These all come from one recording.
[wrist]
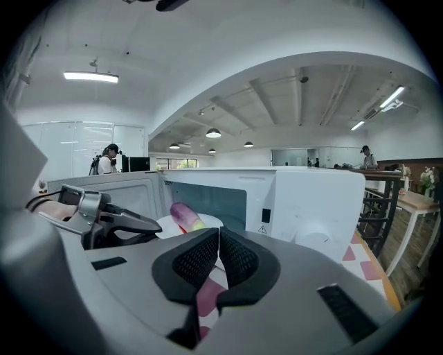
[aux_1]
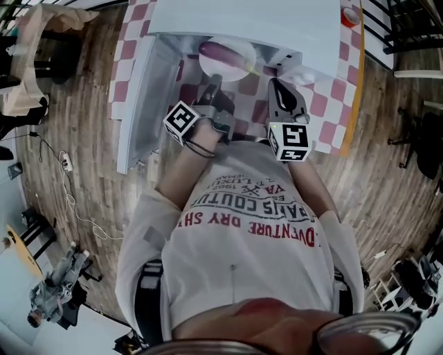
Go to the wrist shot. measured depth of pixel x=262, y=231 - 6 in
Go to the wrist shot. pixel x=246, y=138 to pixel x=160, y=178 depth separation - 215 in
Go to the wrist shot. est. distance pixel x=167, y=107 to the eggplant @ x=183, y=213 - 109 in
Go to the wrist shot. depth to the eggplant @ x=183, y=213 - 8 in
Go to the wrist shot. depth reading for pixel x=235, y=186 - 7 in
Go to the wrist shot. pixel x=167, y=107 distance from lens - 81 in
